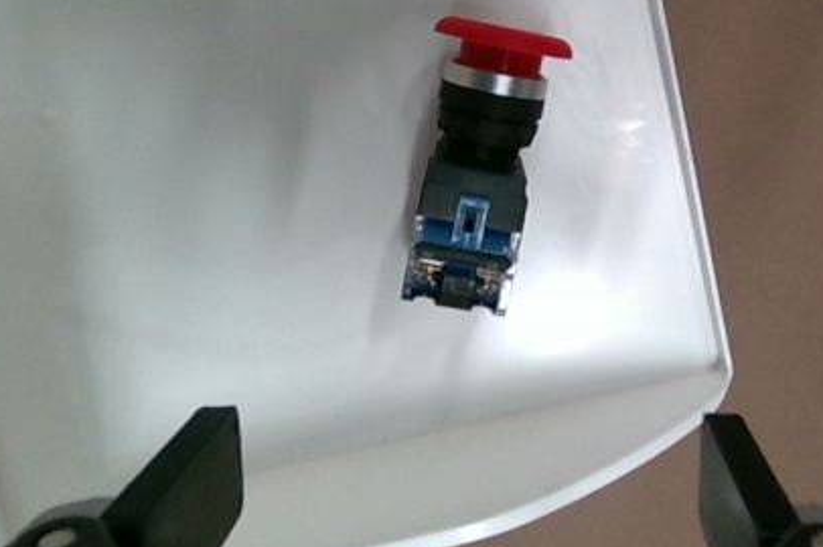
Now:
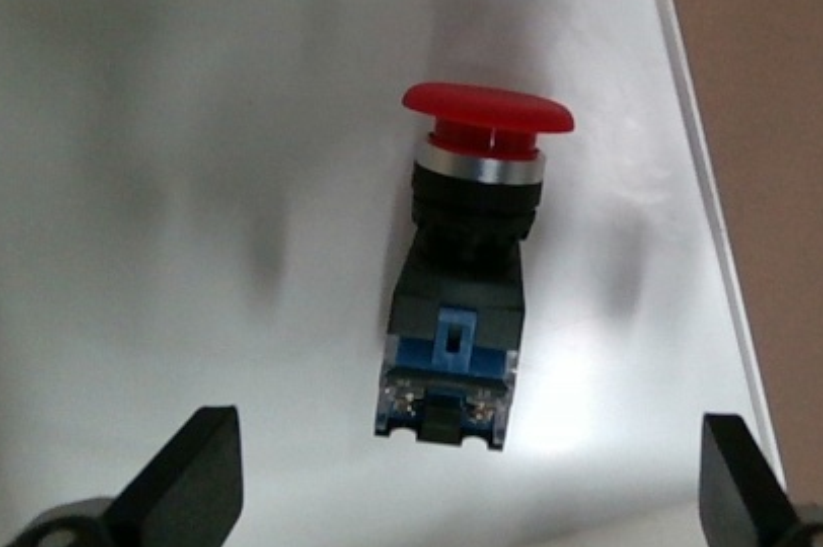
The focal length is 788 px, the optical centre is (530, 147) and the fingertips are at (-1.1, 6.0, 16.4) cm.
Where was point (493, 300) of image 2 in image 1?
[503, 191]
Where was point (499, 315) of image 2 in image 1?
[507, 202]
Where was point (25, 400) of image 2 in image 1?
[102, 300]
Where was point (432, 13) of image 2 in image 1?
out of view
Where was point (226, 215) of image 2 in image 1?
[276, 128]
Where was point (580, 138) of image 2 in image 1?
[573, 72]
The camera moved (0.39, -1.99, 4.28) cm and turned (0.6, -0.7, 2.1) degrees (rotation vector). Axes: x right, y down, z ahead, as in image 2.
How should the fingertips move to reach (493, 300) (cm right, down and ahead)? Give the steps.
Same point in image 1: (503, 191)
Lens distortion: small
With the camera's turn undone = (503, 191) rotated by (-0.6, 0.7, -2.1) degrees = (514, 200)
Disparity in y = 200 - 300 = -100 px
Pixels from centre = 200 - 147 = 53 px
Depth = (focal length * move down - pixels from centre * move ahead) / disparity = (788 * (-1.99) - 53 * 4.28) / (-100) = (-1568.12 - 226.84) / (-100) = -1794.96 / (-100) = 17.9 cm
Right of the camera = (x - centre x) * depth / focal length = (493 - 530) * 17.9 / 788 = -0.8 cm
Down from the camera = (y - centre y) * depth / focal length = (300 - 147) * 17.9 / 788 = 3.5 cm
Offset = (right, down, depth) - fingertips = (-0.8, 3.5, 17.9) - (-1.1, 6.0, 16.4) = (0.3, -2.5, 1.5) cm
Between the fingers? no
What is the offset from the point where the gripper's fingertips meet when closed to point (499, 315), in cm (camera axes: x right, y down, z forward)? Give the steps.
Same point in image 1: (507, 202)
Lens distortion: small
With the camera's turn undone = (507, 202) rotated by (-0.6, 0.7, -2.1) degrees = (519, 211)
Disparity in y = 211 - 315 = -104 px
Pixels from centre = 211 - 147 = 64 px
Depth = (focal length * move down - pixels from centre * move ahead) / disparity = (788 * (-1.99) - 64 * 4.28) / (-104) = (-1568.12 - 273.92) / (-104) = -1842.04 / (-104) = 17.7 cm
Right of the camera = (x - centre x) * depth / focal length = (499 - 530) * 17.7 / 788 = -0.7 cm
Down from the camera = (y - centre y) * depth / focal length = (315 - 147) * 17.7 / 788 = 3.8 cm
Offset = (right, down, depth) - fingertips = (-0.7, 3.8, 17.7) - (-1.1, 6.0, 16.4) = (0.4, -2.2, 1.3) cm
Between the fingers? no
